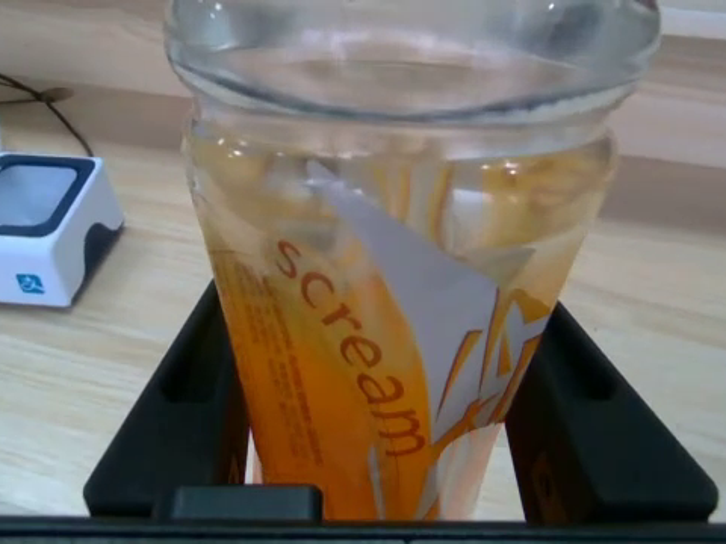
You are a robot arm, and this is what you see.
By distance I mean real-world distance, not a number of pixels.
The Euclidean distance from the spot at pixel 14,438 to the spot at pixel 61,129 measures 40 cm.
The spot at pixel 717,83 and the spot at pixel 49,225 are 59 cm apart.
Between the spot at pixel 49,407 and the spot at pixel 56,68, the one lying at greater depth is the spot at pixel 56,68.
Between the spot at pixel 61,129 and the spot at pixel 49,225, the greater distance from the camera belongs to the spot at pixel 61,129.
